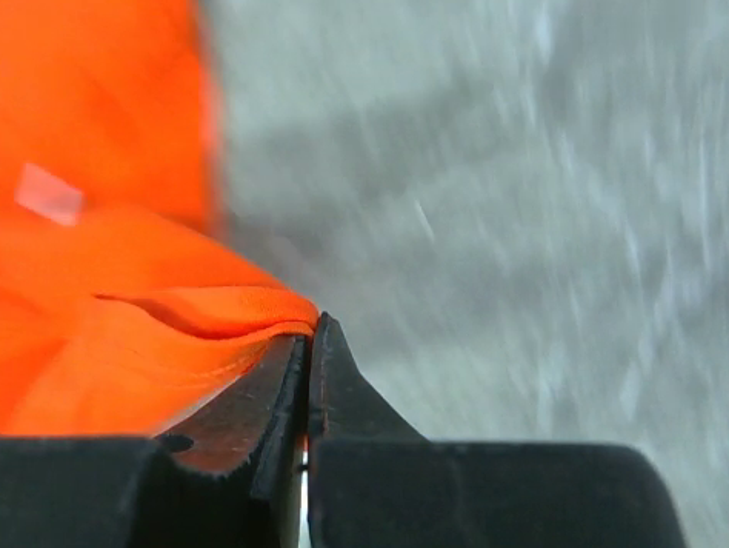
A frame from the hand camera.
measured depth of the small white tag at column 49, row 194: 38.3 cm
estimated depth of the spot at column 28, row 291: 37.2 cm
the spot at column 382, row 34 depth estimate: 38.1 cm
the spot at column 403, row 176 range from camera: 37.8 cm
